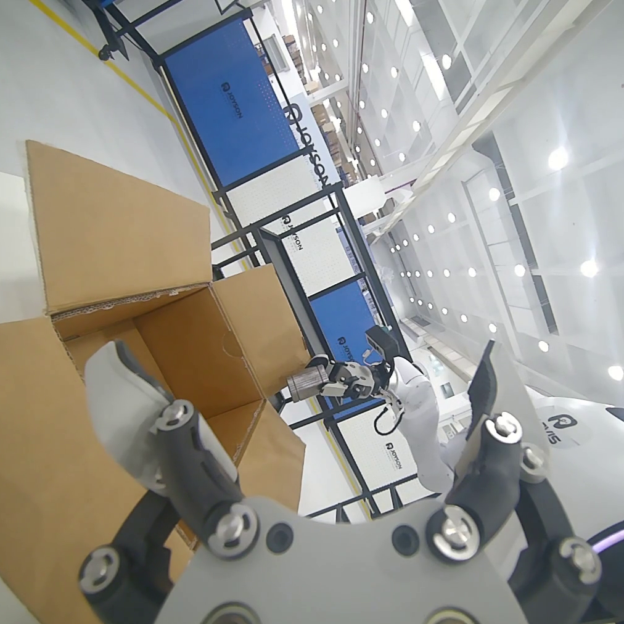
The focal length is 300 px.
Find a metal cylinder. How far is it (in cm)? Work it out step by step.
Location: (307, 383)
Endpoints: (288, 389), (327, 376)
Size in the image = √((327 − 288)² + (389 − 376)²) = 41 px
Real size ≈ 7.3 cm
Depth = focal length × real size / size in the image = 300 × 7.3 / 41 = 53.4 cm
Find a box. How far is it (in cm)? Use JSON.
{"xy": [123, 250], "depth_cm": 28.4}
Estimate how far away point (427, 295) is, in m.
6.576
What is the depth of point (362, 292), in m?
3.264
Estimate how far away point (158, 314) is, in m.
0.502
